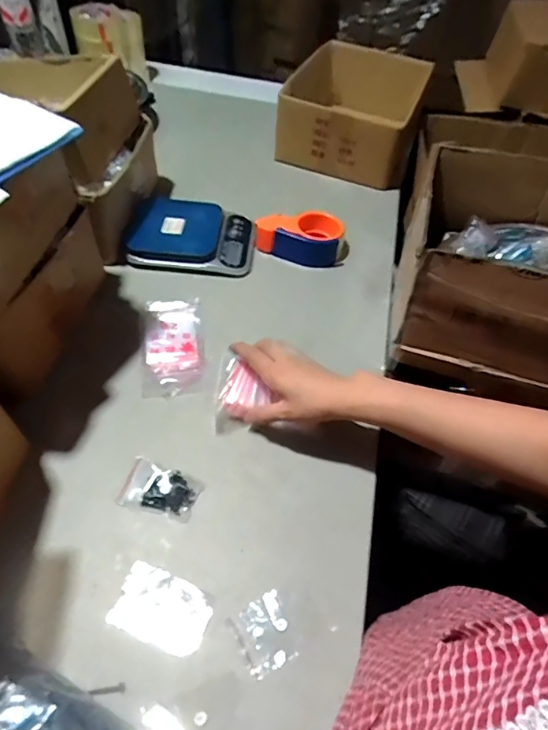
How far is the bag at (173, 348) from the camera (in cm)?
64.5
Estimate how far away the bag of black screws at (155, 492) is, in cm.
52.3
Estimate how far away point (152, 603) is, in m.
0.458
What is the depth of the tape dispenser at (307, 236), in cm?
78.4
